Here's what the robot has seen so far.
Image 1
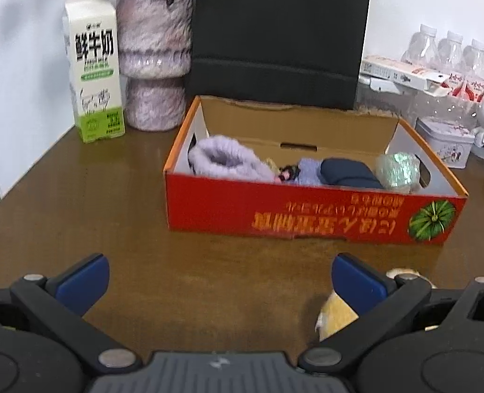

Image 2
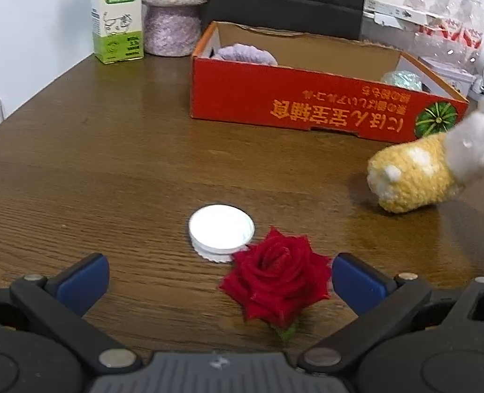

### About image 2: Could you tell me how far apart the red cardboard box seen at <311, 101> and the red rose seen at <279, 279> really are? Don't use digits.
Twenty-three centimetres.

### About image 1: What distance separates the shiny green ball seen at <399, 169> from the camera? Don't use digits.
Forty-one centimetres.

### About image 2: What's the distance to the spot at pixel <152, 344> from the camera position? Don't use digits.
Seventeen centimetres.

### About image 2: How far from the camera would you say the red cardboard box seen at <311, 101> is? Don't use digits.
Thirty-five centimetres.

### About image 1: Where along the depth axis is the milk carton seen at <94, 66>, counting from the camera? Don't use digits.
Forty-five centimetres.

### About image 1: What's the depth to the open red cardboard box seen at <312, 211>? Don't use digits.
Thirty-three centimetres.

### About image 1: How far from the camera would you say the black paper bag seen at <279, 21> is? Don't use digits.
Forty-five centimetres.

